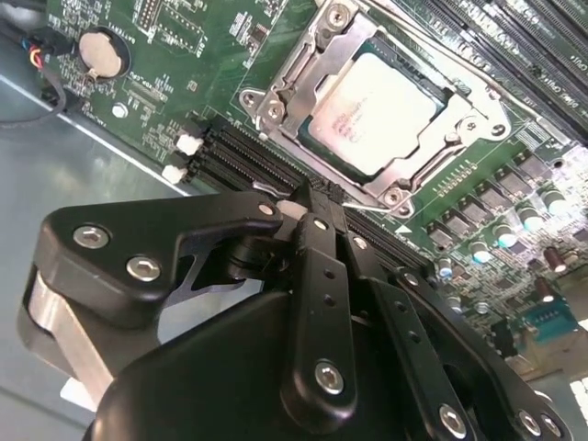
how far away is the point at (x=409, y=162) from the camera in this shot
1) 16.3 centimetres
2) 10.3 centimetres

1

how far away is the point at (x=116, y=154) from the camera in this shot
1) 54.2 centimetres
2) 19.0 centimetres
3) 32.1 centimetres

2

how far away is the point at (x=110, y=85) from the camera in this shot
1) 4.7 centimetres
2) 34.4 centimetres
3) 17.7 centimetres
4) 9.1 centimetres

3

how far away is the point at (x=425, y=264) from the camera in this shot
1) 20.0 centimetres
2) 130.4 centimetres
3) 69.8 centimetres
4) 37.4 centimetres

1

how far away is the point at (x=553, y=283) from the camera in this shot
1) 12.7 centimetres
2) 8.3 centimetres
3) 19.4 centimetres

3

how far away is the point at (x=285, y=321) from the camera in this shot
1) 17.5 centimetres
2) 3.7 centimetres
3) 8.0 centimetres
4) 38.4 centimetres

3

